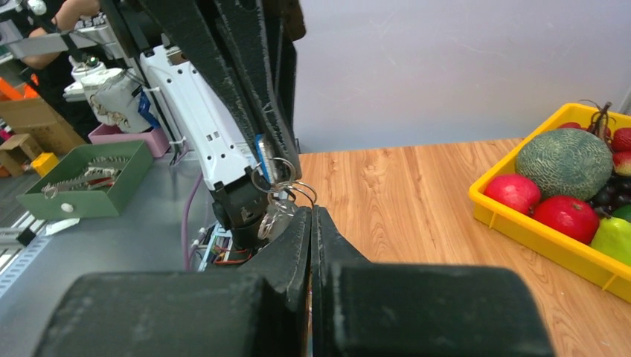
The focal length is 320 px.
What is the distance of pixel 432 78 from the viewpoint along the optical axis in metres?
0.663

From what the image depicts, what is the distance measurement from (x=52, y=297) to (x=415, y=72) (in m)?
0.771

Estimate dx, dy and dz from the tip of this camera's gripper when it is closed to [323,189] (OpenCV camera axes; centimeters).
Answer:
(2.8, 0.7, 49.1)

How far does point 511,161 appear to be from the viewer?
1.775ft

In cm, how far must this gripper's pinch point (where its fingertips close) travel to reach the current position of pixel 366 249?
39.0

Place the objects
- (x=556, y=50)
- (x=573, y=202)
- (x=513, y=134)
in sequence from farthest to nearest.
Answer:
1. (x=513, y=134)
2. (x=556, y=50)
3. (x=573, y=202)

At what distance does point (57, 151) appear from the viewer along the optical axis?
7.547 feet

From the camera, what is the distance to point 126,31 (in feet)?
1.230

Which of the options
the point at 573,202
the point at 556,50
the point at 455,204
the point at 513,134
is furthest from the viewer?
the point at 513,134

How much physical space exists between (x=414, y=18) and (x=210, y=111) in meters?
0.421

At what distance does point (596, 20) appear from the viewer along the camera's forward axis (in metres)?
0.574

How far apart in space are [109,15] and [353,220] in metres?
0.450

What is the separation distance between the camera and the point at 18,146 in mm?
2152

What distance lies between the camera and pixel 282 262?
3.26 inches

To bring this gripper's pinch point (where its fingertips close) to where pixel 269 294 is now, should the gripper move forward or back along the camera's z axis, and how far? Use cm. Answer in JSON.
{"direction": "back", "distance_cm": 10.9}

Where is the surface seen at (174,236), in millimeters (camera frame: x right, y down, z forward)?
(-253, 111, 584)

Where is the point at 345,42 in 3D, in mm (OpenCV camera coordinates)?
(66, -266, 628)

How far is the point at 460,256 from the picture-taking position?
483mm

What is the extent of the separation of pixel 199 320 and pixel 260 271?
44 mm

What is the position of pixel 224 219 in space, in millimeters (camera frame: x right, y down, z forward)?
(-126, 62, 458)

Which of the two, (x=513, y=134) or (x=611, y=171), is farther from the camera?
(x=513, y=134)

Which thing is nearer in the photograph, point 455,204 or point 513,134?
point 455,204

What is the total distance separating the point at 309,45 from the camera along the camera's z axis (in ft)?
2.088

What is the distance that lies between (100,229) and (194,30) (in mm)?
647

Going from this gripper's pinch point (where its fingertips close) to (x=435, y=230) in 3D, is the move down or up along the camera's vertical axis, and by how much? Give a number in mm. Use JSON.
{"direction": "down", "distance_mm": 71}

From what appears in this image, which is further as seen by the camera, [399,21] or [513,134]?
[513,134]

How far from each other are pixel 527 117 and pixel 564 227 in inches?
14.50
